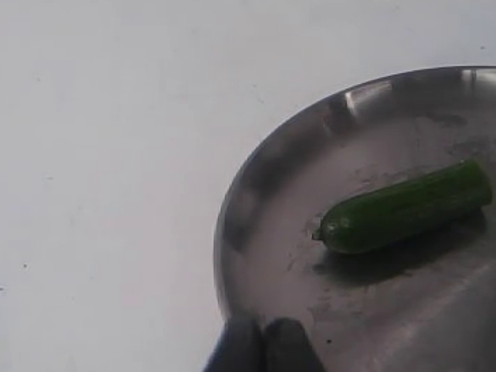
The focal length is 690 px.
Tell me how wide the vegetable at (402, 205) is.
2.6 centimeters
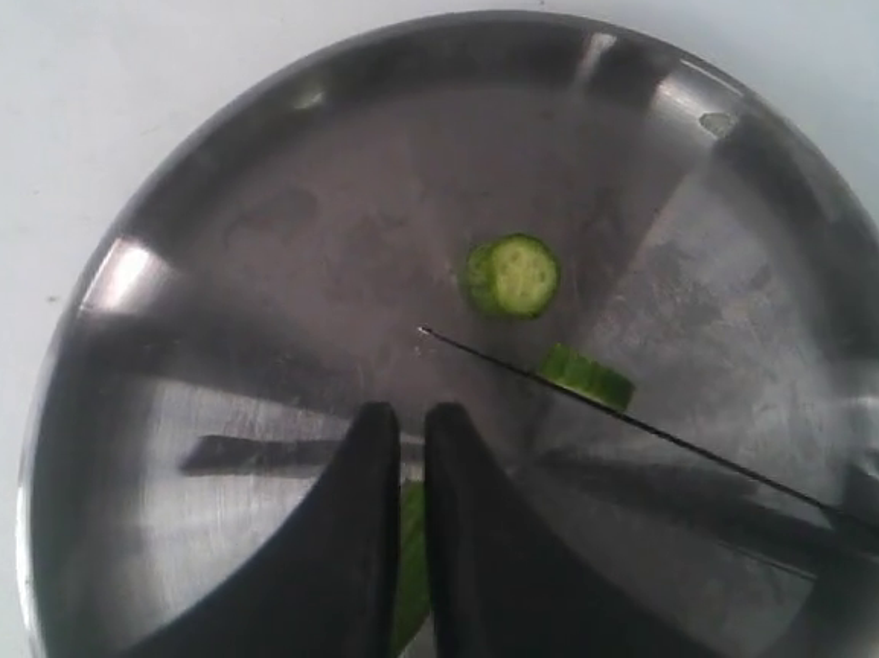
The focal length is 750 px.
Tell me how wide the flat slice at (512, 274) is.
2.9 centimeters
